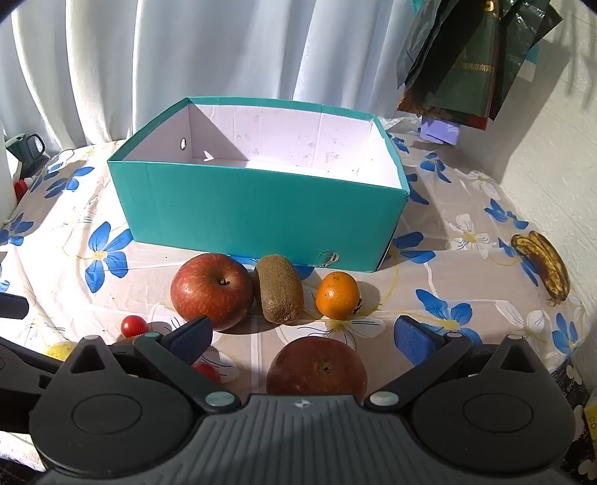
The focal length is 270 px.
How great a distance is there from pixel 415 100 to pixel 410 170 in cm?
13.4

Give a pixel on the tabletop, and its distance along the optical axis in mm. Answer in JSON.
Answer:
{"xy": [448, 209], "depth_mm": 407}

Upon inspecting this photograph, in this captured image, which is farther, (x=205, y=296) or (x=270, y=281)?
(x=270, y=281)

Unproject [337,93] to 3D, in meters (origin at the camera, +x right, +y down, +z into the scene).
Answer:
(0.080, -0.352, 0.548)

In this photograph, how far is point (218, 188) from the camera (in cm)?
23.6

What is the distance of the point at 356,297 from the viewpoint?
0.236 meters

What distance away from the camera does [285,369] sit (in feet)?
0.558

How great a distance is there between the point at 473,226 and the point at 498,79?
0.255m

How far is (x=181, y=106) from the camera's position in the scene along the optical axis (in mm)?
341

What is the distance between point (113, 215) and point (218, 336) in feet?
0.781

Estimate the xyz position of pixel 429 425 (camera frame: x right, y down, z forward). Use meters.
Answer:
(0.026, 0.035, 0.044)

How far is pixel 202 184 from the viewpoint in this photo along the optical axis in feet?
0.763

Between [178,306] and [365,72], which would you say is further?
[365,72]

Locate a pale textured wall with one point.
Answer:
(552,149)

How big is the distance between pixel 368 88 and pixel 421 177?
263 mm

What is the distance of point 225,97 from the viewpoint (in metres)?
0.357

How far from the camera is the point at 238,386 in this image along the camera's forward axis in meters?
0.201

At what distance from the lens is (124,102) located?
0.412 meters

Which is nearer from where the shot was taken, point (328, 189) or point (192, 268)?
point (192, 268)
